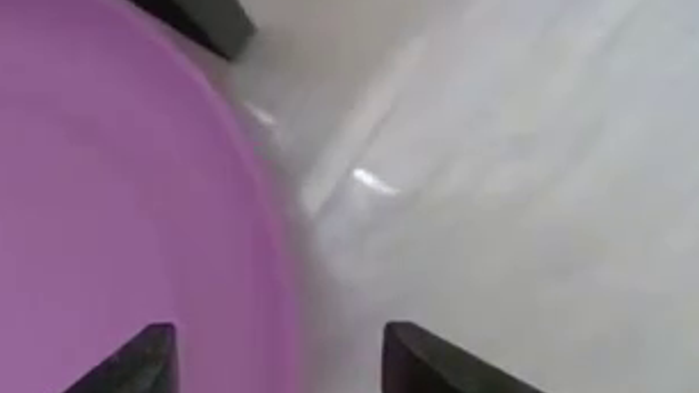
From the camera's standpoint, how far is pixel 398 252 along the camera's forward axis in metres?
0.18

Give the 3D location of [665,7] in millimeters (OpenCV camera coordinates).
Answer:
(70, -42, 183)

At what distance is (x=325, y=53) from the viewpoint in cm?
18.5

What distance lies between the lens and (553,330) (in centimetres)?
17.5

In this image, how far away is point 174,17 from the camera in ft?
0.61

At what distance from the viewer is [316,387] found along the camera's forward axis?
0.18 m

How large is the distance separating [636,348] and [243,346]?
0.283ft

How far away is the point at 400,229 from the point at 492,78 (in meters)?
0.04

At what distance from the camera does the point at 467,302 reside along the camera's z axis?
0.18 m

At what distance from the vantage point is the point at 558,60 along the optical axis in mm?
183

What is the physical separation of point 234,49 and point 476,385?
121 mm

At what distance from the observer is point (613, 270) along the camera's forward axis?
0.577 feet

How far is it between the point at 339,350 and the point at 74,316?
0.219ft

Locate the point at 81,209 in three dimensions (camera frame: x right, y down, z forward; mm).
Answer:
(-68, 3, 178)

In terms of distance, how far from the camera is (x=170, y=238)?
17.6 centimetres

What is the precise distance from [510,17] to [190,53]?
0.254 feet

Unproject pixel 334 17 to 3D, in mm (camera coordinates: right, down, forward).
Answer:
(-4, -44, 186)

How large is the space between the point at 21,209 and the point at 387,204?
9.2 centimetres
